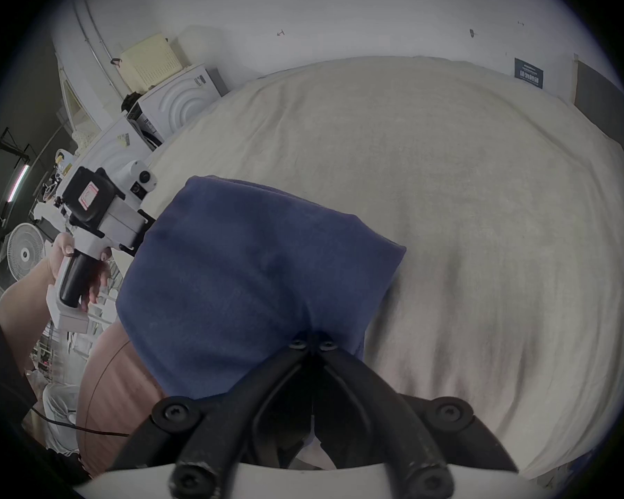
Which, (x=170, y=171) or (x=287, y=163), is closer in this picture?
(x=287, y=163)

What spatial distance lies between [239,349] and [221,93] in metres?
1.734

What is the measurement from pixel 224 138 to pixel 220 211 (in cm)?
29.7

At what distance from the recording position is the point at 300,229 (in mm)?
131

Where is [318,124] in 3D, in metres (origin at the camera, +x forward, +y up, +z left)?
(0.246, 0.179, -0.009)

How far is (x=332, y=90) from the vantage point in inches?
12.58

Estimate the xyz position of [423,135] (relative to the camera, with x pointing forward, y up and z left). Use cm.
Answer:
(17.7, 13.0, -12.8)

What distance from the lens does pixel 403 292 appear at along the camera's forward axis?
11.3cm

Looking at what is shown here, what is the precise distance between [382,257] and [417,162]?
0.382 feet

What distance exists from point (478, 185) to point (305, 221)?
6.23 inches

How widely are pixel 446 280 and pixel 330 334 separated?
8.1 centimetres

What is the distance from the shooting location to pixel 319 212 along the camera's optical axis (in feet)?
0.436

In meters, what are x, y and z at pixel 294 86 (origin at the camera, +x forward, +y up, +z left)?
(0.426, 0.457, 0.048)

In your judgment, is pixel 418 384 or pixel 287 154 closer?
pixel 418 384

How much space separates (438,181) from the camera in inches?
5.67

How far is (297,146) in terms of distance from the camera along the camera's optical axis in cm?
22.8

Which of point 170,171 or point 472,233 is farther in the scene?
point 170,171

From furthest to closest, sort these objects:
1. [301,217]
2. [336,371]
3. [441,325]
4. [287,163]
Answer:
[287,163], [301,217], [441,325], [336,371]

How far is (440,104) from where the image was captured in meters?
0.204

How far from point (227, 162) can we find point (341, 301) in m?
0.273

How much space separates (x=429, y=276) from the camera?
0.113 meters

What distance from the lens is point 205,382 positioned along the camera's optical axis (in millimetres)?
101

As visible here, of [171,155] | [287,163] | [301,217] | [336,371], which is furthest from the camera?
[171,155]
